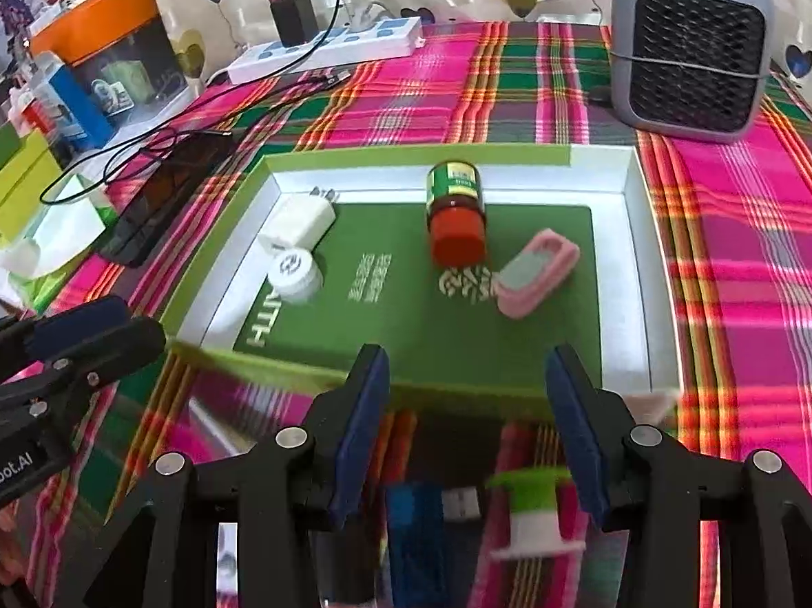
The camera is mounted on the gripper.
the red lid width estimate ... 2.6cm
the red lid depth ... 20.1cm
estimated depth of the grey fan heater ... 21.6cm
